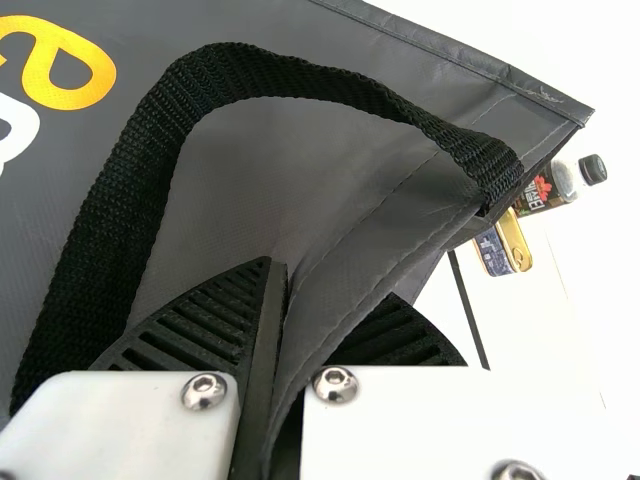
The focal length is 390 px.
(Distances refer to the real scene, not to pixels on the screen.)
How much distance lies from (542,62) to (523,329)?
429mm

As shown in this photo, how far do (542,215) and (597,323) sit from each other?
0.206 metres

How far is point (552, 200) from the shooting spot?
20.76 inches

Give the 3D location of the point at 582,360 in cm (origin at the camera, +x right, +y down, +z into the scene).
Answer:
(45.3, 21.9, 66.6)

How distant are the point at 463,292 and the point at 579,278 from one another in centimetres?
30.1

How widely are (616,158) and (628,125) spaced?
0.051 meters

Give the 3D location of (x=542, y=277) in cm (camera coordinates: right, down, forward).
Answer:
(38.1, 7.5, 66.2)

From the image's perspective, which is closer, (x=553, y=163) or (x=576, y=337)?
(x=553, y=163)

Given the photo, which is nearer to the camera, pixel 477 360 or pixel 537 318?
pixel 477 360

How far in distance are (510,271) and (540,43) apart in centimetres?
34.2

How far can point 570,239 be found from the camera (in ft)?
2.230

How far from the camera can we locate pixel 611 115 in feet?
2.027

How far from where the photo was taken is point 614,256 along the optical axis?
0.632 meters

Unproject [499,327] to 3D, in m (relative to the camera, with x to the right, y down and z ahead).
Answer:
(0.256, 0.134, 0.553)

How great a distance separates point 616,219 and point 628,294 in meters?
0.123

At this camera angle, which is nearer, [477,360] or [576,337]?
[477,360]

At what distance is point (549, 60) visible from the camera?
63.1 cm

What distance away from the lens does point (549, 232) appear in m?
0.707

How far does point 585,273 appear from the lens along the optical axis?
2.194 ft

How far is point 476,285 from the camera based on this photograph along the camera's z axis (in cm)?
54.8

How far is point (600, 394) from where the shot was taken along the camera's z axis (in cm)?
66.8
